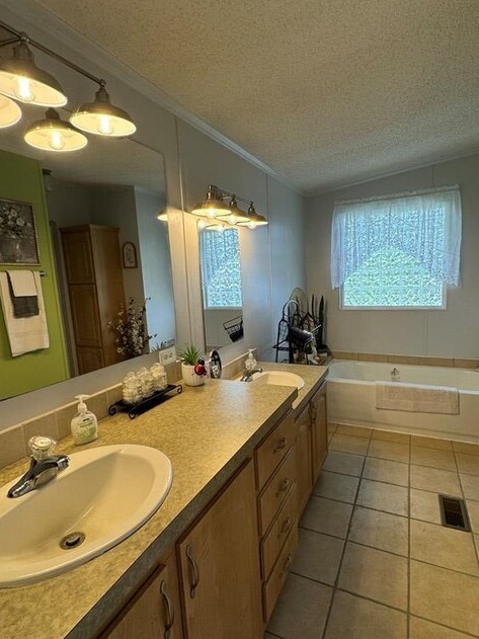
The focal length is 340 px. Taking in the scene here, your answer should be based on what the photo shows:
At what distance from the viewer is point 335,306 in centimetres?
399

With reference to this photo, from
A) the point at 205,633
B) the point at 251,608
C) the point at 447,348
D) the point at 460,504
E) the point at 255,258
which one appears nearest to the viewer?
the point at 205,633

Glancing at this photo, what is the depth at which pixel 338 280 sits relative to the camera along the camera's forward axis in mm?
3873

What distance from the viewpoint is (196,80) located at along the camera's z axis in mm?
1621

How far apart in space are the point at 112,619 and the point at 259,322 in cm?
229

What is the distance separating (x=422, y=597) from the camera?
1537mm

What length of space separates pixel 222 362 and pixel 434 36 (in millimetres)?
1939

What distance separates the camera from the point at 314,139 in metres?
2.43

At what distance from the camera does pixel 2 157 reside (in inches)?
43.4

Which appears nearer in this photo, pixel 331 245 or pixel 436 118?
pixel 436 118

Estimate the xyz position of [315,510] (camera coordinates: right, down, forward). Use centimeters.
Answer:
(48, 120, 213)

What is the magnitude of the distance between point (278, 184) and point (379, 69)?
161 centimetres

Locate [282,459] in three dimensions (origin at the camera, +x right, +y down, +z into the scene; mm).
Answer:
(185, 604, 1469)

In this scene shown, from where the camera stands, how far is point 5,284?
1102 mm

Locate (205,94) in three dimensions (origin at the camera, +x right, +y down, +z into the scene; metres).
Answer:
(-0.17, -1.13, 1.74)

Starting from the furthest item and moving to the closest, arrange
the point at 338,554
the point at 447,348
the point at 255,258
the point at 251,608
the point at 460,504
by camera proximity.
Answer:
the point at 447,348 > the point at 255,258 > the point at 460,504 > the point at 338,554 > the point at 251,608

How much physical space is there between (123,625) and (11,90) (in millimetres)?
1305

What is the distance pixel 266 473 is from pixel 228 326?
1175 mm

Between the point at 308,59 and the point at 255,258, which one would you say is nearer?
the point at 308,59

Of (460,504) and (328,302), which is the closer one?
(460,504)

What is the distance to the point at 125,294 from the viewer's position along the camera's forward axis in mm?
1526

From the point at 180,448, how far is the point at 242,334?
1481 millimetres

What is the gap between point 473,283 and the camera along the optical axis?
3.30 meters
